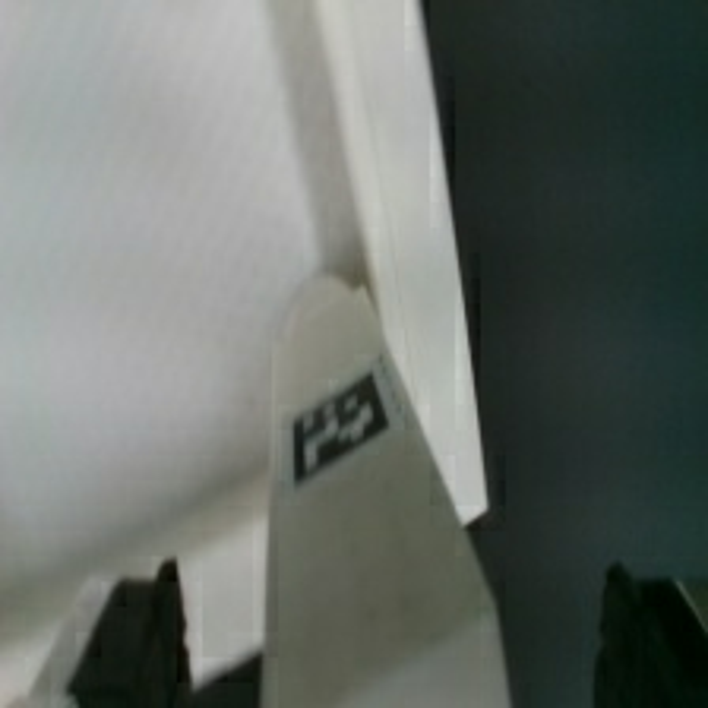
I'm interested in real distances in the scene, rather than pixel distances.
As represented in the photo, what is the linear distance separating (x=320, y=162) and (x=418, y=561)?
0.118 m

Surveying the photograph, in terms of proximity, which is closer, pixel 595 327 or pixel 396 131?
pixel 396 131

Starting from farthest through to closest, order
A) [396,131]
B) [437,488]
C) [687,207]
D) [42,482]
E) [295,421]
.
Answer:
[687,207] → [42,482] → [396,131] → [295,421] → [437,488]

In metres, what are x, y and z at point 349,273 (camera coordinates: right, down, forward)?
(-0.004, -0.016, 0.186)

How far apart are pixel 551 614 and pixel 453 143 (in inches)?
5.13

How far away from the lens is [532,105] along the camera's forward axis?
0.191 m

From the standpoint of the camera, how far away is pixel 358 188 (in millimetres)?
160

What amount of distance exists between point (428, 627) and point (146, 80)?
14.4cm

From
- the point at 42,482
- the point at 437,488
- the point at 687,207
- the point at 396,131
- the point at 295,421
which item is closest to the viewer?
the point at 437,488

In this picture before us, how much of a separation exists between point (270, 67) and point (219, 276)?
0.147 ft

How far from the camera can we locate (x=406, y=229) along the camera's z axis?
0.165 m

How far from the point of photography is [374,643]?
2.77 inches

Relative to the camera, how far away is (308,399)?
0.424 feet

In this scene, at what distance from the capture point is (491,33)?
0.184 metres

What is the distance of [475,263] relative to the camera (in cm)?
19.7

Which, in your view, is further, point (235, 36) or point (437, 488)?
point (235, 36)

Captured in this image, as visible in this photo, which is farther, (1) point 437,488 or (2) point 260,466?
(2) point 260,466

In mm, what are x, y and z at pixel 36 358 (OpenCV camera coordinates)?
(-111, 2, 173)

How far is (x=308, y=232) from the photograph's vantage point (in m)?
0.181

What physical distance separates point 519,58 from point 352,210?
71 millimetres

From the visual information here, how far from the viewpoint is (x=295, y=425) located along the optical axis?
0.403ft

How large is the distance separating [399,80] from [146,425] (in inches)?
4.46

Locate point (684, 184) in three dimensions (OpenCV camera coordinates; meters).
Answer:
(0.134, -0.038, 0.207)
